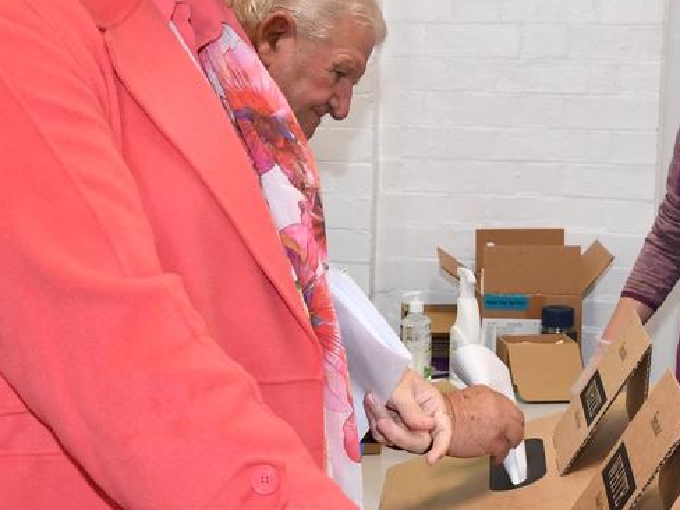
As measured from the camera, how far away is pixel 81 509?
3.12ft

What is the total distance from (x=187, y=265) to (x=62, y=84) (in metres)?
0.16

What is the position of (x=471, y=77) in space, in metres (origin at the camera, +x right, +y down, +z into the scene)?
(0.39, -0.53, 3.99)

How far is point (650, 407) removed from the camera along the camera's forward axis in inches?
58.9

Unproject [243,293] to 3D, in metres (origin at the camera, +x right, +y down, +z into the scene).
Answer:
(-0.07, 0.03, 0.99)

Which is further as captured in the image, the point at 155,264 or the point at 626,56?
the point at 626,56

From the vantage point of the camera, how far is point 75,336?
86cm

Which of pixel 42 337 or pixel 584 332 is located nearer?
pixel 42 337

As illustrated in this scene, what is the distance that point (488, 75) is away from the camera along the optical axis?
398 centimetres

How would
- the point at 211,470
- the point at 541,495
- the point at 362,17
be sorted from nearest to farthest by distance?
the point at 211,470
the point at 541,495
the point at 362,17

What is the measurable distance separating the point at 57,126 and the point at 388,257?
10.7 ft

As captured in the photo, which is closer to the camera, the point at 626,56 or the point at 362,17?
the point at 362,17

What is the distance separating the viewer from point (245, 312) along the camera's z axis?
99cm

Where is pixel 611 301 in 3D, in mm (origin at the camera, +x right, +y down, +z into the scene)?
(803, 136, 4041)

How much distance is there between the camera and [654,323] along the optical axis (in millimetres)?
4032

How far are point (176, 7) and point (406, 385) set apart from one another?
0.59m

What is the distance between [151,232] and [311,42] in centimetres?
123

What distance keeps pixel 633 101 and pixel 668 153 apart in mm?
216

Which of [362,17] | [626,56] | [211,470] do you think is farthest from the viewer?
[626,56]

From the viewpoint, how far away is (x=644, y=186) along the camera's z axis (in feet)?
13.1

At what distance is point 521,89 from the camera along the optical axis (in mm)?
3981

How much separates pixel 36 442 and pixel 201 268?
0.17 metres

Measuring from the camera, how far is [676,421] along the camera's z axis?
1399mm
